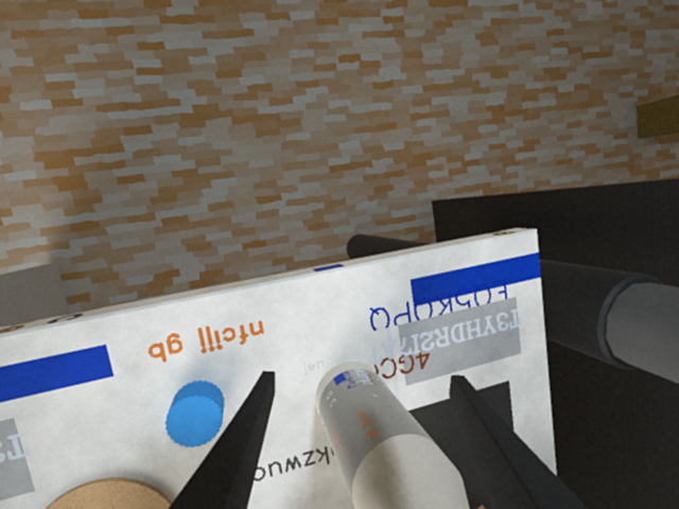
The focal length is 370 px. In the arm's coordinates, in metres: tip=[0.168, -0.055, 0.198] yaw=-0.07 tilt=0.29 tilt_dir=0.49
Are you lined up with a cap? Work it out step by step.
Cap: at (195, 414)
Going straight down, the gripper lands at: (301, 296)
Offset right in the image ≈ -0.072 m
Offset up in the image ≈ -0.072 m
Image right, in the arm's axes = (cos(yaw), sin(yaw)) = (cos(-0.07), sin(-0.07)) = (0.998, -0.070)
Image up, in the arm's axes = (-sin(yaw), cos(yaw)) = (0.070, 0.998)
Move = offset right × image right + offset up × image up = -0.072 × (0.998, -0.070) + (-0.072) × (0.070, 0.998) = (-0.077, -0.067) m
New position = tip + move = (0.168, -0.055) + (-0.077, -0.067) = (0.091, -0.122) m
Length of the move = √((-0.077)² + (-0.067)²) = 0.102 m
Lined up (within 0.02 m)? 0.102 ≥ 0.02, so no
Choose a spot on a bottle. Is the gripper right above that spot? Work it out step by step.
Bottle: at (383, 445)
Going straight down, the gripper lands at: (301, 296)
Offset right in the image ≈ 0.028 m
Offset up in the image ≈ -0.056 m
Image right, in the arm's axes = (cos(yaw), sin(yaw)) = (cos(-0.07), sin(-0.07)) = (0.998, -0.070)
Image up, in the arm's axes = (-sin(yaw), cos(yaw)) = (0.070, 0.998)
Move = offset right × image right + offset up × image up = 0.028 × (0.998, -0.070) + (-0.056) × (0.070, 0.998) = (0.024, -0.058) m
New position = tip + move = (0.168, -0.055) + (0.024, -0.058) = (0.192, -0.113) m
Length of the move = √(0.024² + (-0.058)²) = 0.063 m
Lined up (within 0.02 m)? 0.063 ≥ 0.02, so no
